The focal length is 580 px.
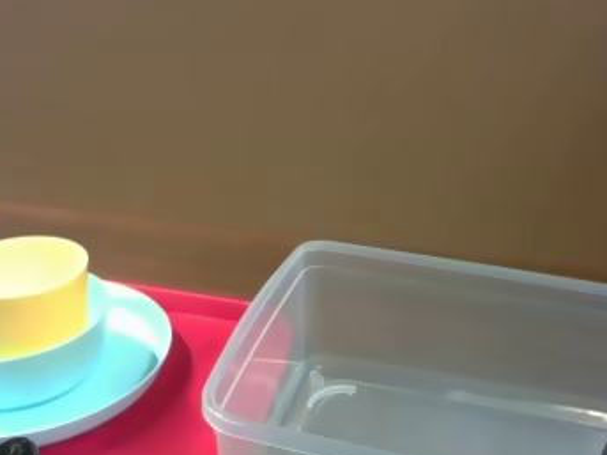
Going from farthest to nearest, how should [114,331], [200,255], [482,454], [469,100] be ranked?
[200,255], [469,100], [114,331], [482,454]

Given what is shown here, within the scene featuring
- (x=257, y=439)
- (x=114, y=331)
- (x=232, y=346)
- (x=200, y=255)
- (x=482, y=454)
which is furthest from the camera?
(x=200, y=255)

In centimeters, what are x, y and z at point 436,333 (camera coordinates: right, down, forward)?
(8.7, 6.9, 36.8)

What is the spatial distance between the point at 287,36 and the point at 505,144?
21.3 cm

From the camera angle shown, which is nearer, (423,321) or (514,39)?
(423,321)

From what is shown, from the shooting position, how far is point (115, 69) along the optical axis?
56.9 cm

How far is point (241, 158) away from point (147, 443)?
0.305 metres

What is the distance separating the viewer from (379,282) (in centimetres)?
36.0

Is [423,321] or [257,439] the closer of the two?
[257,439]

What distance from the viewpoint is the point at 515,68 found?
0.477m

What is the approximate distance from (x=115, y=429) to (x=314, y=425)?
0.398 feet

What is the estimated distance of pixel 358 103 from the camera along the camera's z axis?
0.520 m

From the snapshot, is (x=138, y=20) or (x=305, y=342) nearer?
(x=305, y=342)

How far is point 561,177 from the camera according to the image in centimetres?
49.8

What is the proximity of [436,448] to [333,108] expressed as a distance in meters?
0.309

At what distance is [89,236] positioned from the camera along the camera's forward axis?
61.0 centimetres

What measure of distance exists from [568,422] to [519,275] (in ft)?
0.353

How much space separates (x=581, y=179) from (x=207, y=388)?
0.397 metres

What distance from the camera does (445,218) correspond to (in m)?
0.538

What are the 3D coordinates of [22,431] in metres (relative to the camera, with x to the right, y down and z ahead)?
(-0.164, 0.119, 0.332)

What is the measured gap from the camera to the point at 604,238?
19.98 inches

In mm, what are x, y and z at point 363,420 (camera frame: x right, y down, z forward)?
(39, 125, 364)

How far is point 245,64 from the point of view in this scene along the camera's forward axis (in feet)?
1.753
